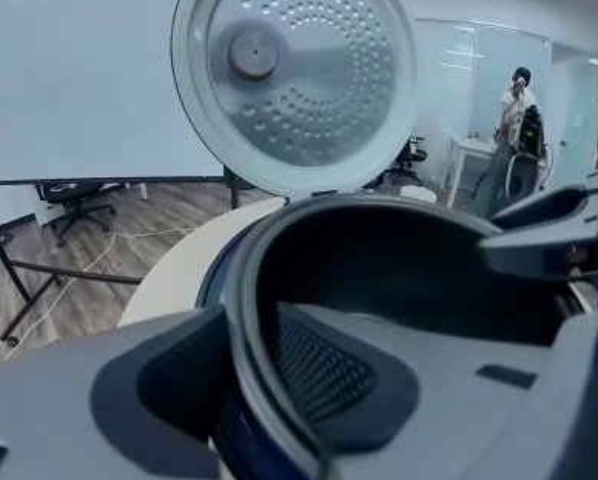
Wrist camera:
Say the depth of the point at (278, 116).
It's about 18.8 centimetres away.

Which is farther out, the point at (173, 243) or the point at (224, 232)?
The point at (173, 243), I'd say.

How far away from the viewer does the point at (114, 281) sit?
The depth is 77.0 centimetres.

